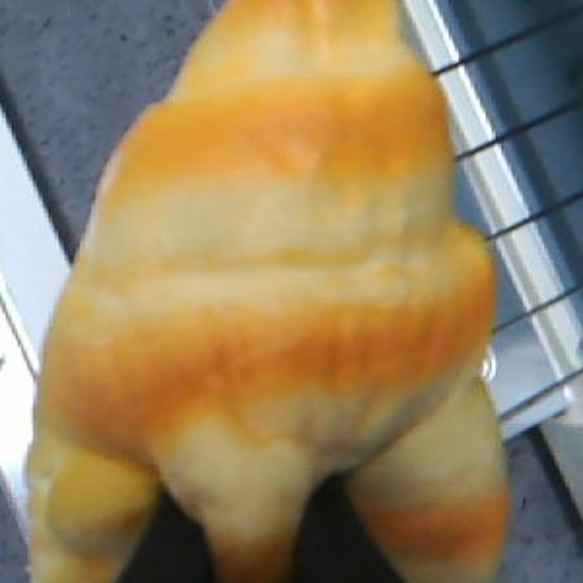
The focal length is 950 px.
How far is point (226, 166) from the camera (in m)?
0.11
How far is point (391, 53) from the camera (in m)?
0.12
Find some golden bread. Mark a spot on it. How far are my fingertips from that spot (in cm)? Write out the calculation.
Where the fingertips would meet: at (273, 550), depth ≈ 11.7 cm
Golden bread: at (274, 274), depth ≈ 10.7 cm
Forward = object depth - fingertip depth = 10.7 - 11.7 = -1.0 cm
Right of the fingertips ≈ 0.0 cm
Down from the fingertips ≈ -3.3 cm
Distance = √(forward² + right² + down²) = √((-1.0)² + 0.0² + (-3.3)²) = 3.4 cm
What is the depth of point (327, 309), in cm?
10.7
